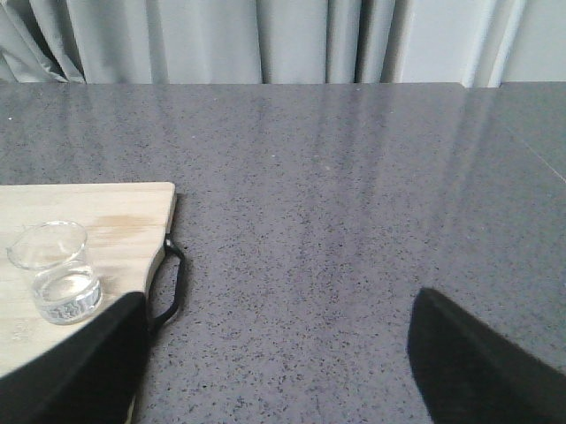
Input: Determine whether the point at 415,370 is located at a distance greater than 30 centimetres from the camera. Reply YES or NO.
Output: NO.
Input: What is the distance between the camera and the point at 340,289?
Output: The depth is 37.0 centimetres.
Input: Work out how far the black handle at 182,277 is from the camera's viewpoint.
Output: I'd estimate 36.4 centimetres.
Input: Tell me how far into the scene the point at 455,334 sits, measured from the camera.
Output: Approximately 9.0 centimetres.
